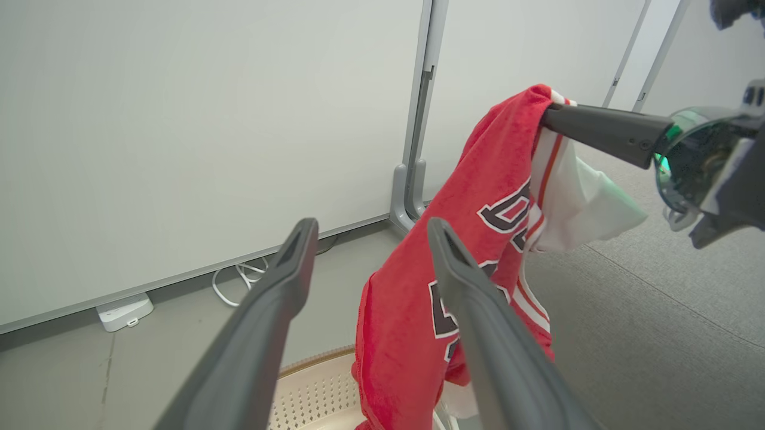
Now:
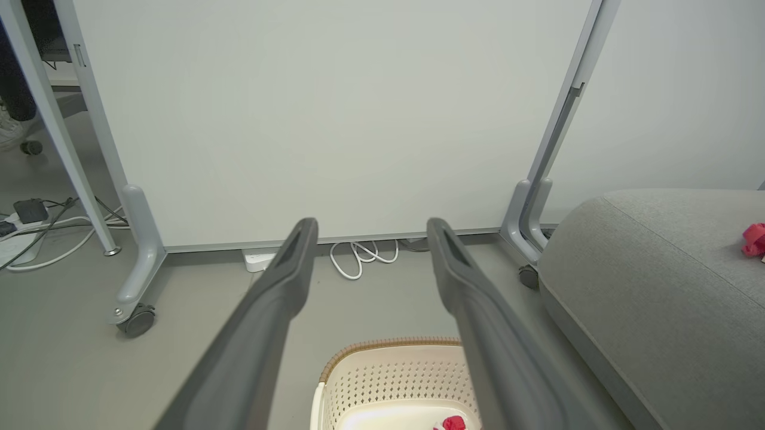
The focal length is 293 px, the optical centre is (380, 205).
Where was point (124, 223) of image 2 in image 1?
out of view
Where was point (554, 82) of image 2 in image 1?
[406, 67]
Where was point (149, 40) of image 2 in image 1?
out of view
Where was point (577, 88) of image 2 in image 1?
[429, 71]
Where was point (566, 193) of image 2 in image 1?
[441, 170]
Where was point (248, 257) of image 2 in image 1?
[104, 314]
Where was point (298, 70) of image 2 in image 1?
[101, 81]
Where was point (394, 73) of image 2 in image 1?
[230, 72]
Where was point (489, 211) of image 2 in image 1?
[375, 200]
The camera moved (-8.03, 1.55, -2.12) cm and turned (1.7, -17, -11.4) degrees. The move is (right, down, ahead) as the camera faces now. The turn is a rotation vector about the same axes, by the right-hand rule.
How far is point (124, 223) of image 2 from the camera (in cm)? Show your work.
Match in image 1: out of view, so can't triangulate
Depth by eye ~ 84.5 cm
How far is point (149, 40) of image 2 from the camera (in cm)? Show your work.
Match in image 1: out of view, so can't triangulate
Depth by eye ~ 47.1 cm
